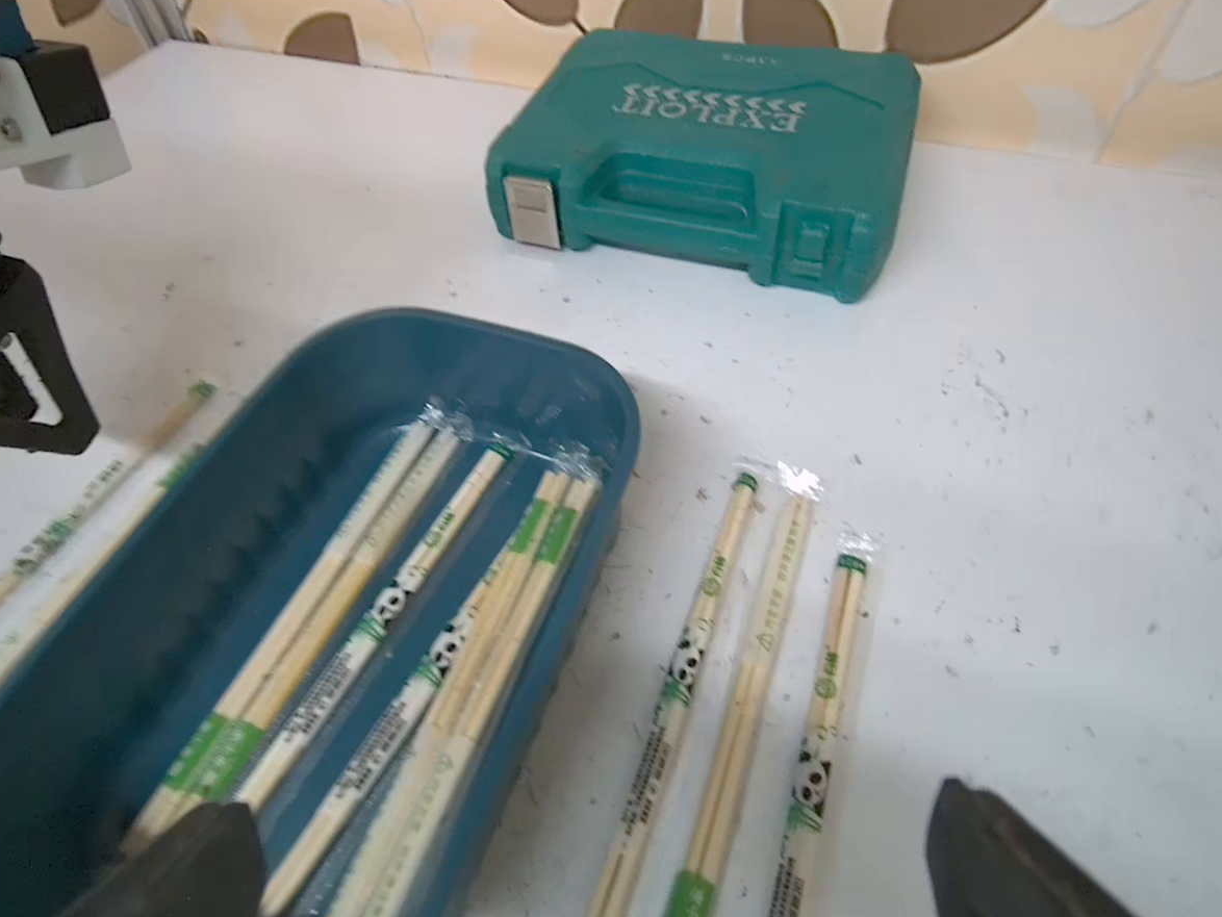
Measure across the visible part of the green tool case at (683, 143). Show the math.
Physical span ≈ 23.7 cm
Endpoints: (521, 113), (903, 184)
Span in pixels = √((903 − 521)² + (184 − 113)²) = 389 px
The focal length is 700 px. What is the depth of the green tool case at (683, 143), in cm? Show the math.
Distance from the camera = focal length × physical span / span in pixels = 700 × 23.7 / 389 = 42.6 cm
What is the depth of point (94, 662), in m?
0.26
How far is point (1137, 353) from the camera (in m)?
0.37
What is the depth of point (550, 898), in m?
0.24
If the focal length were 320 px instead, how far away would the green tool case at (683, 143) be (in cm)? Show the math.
Distance from the camera = focal length × physical span / span in pixels = 320 × 23.7 / 389 = 19.5 cm
